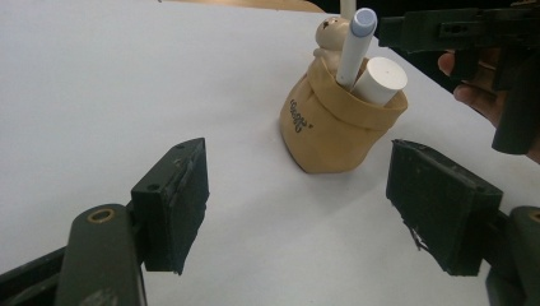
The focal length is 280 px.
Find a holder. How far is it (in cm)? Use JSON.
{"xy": [338, 128], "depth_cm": 19.0}
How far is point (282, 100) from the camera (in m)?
0.287
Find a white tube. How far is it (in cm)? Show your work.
Pixel: (381, 79)
Edges: (371, 101), (394, 61)
Size in the image = √((394 − 371)² + (101 − 61)²) = 46 px
Actual size ≈ 2.9 cm
Depth = focal length × actual size / size in the image = 280 × 2.9 / 46 = 17.7 cm
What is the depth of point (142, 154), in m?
0.186
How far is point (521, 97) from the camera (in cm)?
19.4
